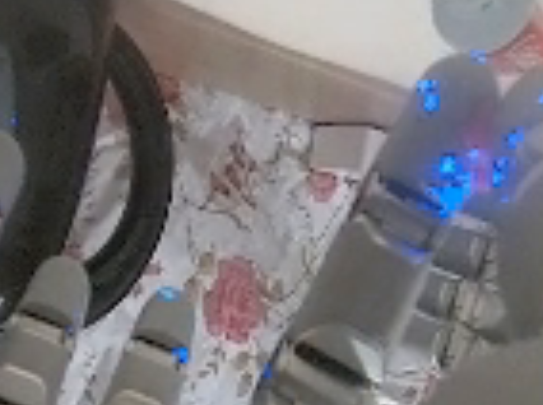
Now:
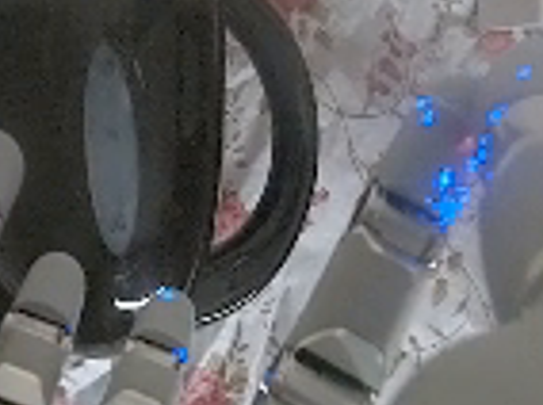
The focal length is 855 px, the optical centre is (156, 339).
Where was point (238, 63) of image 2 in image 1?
[108, 125]
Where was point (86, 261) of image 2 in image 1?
out of view
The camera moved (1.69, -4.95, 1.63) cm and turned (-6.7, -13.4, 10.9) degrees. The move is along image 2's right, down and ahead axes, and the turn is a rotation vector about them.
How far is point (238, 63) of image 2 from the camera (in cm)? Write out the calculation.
Match in image 1: (108, 125)
Lens distortion: small, but non-square pixels can throw off triangulation
Depth by eye ≈ 68.8 cm
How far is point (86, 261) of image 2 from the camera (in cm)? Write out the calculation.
Match in image 1: out of view, so can't triangulate
Depth by eye ≈ 43.5 cm
